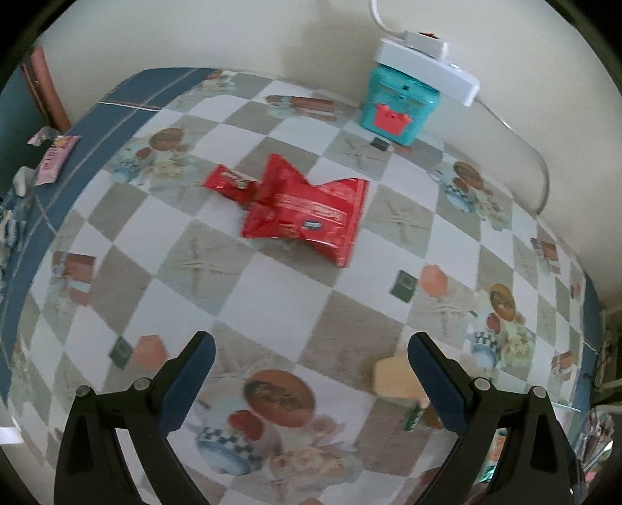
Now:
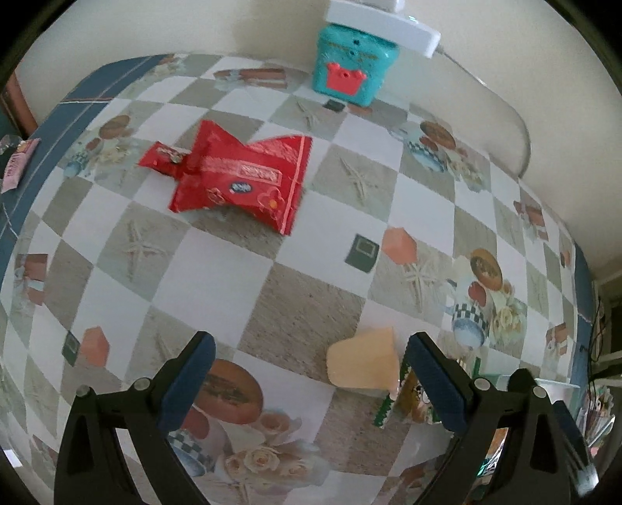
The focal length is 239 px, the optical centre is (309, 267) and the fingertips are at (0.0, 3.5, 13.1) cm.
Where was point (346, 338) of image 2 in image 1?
[388, 357]
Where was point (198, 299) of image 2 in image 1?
[263, 317]
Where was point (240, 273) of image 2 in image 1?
[302, 297]
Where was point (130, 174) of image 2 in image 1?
[189, 191]
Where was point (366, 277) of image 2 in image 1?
[406, 306]
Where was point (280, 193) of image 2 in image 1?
[343, 231]
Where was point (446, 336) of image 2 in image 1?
[466, 359]
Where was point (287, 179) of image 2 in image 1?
[348, 219]
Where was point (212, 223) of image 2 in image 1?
[277, 251]
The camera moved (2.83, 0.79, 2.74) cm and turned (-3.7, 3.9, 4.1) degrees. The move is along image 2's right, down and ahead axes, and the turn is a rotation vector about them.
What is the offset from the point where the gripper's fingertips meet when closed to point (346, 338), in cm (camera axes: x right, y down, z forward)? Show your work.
In image 1: (388, 357)
Lens distortion: too large to triangulate
Estimated depth ≈ 14.5 cm
Right of the camera ≈ 2.3 cm
Down from the camera ≈ 4.5 cm
Offset = (right, down, depth) − fingertips = (2.3, 4.5, 14.5) − (0.0, 3.5, 13.1) = (2.3, 1.0, 1.4) cm
Between the fingers? maybe
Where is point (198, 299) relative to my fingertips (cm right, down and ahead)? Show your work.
In image 1: (263, 317)
Lens distortion: too large to triangulate
Estimated depth ≈ 13.7 cm
Right of the camera ≈ -7.0 cm
Down from the camera ≈ 2.0 cm
Offset = (right, down, depth) − fingertips = (-7.0, 2.0, 13.7) − (0.0, 3.5, 13.1) = (-7.0, -1.5, 0.6) cm
Between the fingers? no
